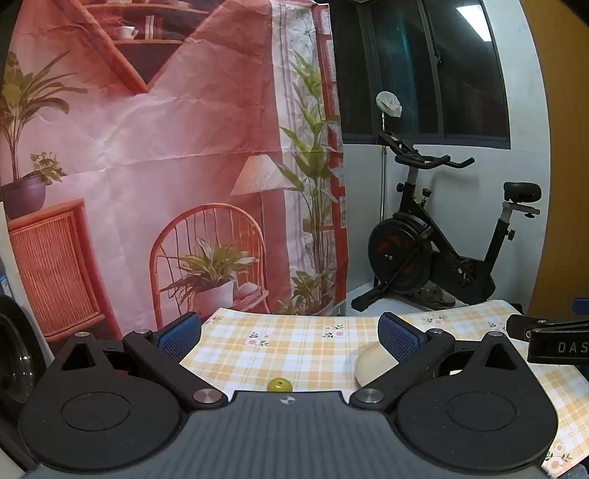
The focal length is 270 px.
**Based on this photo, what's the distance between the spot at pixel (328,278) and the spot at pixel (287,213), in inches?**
About 15.5 in.

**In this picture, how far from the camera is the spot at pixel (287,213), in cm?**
Close to 99.8 cm.

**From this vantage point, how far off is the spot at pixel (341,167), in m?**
It's roughly 1.186 m from the lens.

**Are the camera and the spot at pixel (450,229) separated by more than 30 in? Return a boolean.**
True

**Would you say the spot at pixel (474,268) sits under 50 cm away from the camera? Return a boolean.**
False

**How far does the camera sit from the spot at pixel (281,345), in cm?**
62.7 cm, roughly.

